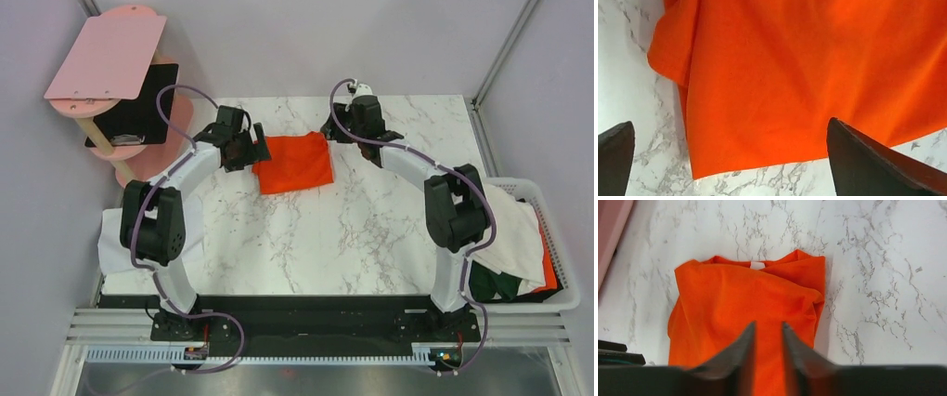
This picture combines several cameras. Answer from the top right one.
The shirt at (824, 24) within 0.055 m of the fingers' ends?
no
